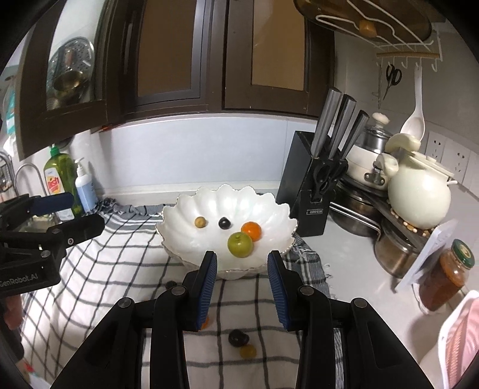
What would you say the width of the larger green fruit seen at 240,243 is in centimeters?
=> 4.9 centimetres
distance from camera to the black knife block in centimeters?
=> 37.5 centimetres
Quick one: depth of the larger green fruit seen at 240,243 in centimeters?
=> 33.6 centimetres
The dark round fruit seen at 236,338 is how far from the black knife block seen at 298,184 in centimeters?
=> 30.9 centimetres
